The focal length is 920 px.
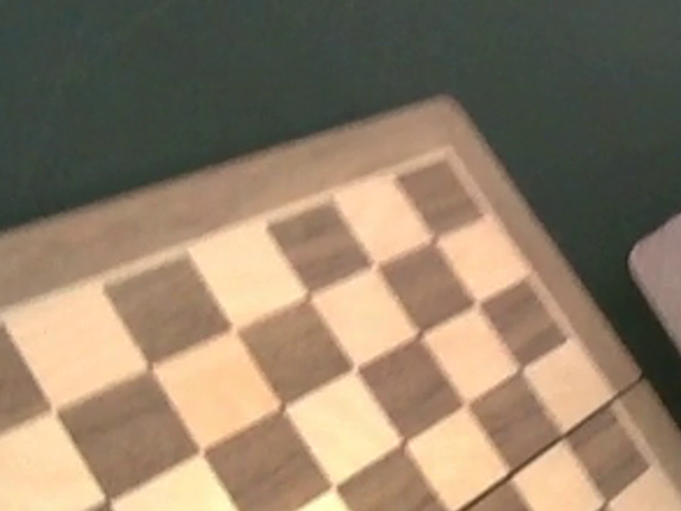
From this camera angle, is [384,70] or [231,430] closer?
[231,430]

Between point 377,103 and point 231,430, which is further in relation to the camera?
point 377,103

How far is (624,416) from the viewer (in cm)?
34.4

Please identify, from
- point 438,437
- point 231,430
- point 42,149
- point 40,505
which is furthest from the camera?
point 42,149

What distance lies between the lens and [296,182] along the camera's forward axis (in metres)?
0.334

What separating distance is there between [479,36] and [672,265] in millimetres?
148

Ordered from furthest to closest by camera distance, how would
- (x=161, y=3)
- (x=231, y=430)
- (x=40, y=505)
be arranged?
(x=161, y=3) → (x=231, y=430) → (x=40, y=505)

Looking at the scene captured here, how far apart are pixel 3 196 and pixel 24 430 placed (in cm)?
9.1

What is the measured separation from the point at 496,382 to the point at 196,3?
19.7 centimetres

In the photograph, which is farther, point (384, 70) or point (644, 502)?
point (384, 70)

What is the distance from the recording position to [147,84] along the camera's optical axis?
35.8 cm

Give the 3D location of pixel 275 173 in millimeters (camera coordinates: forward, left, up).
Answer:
(332, 22, 29)

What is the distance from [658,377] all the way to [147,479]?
24.1cm

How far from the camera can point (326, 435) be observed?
0.951 feet

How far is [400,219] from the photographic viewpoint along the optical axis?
0.345 metres

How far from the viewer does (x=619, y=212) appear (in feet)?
1.438

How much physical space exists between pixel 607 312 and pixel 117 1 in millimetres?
242

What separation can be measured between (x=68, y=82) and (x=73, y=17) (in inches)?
1.22

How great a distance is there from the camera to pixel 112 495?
0.255 meters

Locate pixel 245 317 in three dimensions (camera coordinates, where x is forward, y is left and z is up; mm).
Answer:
(300, 30, -20)

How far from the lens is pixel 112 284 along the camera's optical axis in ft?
0.941

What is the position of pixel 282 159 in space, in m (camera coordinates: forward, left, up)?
(0.336, 0.020, 0.034)

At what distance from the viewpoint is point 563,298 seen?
0.361m
